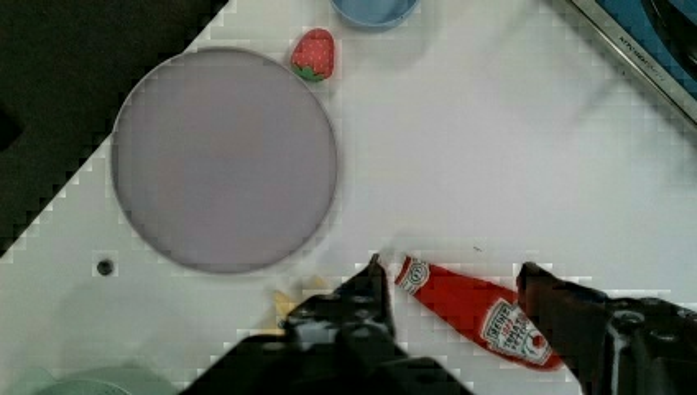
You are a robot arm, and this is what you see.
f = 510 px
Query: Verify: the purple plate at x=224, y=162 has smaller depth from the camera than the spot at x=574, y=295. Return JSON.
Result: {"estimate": false}
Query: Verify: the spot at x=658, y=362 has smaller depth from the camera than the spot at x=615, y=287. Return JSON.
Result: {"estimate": true}
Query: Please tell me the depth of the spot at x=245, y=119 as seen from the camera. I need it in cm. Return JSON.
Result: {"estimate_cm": 59}
